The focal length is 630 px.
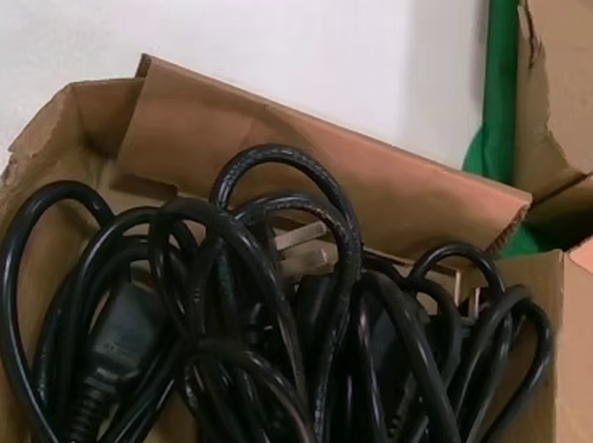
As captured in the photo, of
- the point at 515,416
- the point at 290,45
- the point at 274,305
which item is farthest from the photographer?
the point at 290,45

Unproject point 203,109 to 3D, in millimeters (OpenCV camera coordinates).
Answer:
(-33, -40, 229)

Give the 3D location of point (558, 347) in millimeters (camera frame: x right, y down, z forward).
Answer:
(114, 55, 268)

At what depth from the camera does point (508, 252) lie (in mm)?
323

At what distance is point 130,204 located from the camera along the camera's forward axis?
0.262 metres

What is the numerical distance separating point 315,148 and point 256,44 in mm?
97

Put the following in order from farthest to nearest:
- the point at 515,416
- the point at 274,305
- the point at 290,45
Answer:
the point at 290,45 > the point at 515,416 > the point at 274,305

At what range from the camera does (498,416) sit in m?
0.254

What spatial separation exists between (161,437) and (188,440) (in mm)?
10

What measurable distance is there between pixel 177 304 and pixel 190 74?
0.080 metres

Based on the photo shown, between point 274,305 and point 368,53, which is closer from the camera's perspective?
point 274,305

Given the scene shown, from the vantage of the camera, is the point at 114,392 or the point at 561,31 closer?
the point at 114,392

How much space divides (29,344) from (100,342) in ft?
0.078

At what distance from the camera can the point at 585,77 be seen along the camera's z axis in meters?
0.398

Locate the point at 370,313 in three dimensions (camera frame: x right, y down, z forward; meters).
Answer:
(0.025, 0.031, 0.212)

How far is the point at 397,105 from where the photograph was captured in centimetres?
33.8

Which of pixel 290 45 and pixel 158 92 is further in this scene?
pixel 290 45

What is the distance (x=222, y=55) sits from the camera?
30.7cm

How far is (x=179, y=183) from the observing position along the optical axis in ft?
0.849

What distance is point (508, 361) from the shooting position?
271 millimetres

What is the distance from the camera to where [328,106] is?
1.051 feet

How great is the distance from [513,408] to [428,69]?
0.630ft

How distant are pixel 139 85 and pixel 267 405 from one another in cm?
11.8
